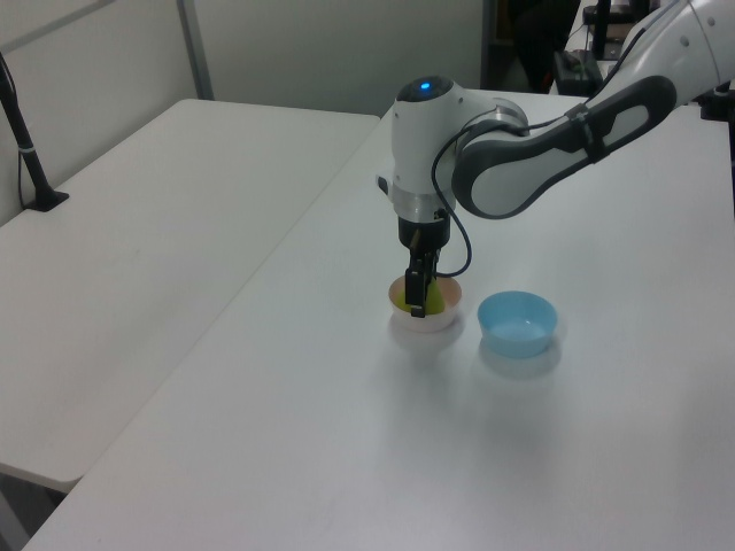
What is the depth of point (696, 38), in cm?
74.7
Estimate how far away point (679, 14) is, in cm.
75.9
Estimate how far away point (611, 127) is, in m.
0.765
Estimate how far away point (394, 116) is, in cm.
86.8
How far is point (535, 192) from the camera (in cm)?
80.6
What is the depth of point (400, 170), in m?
0.909
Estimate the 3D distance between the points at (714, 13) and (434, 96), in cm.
31.0
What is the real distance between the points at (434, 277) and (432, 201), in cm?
21.2
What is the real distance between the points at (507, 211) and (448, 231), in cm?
17.2
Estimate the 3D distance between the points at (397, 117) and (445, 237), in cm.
19.5
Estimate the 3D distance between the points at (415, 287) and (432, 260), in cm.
5.3
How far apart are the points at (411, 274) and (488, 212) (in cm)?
18.5
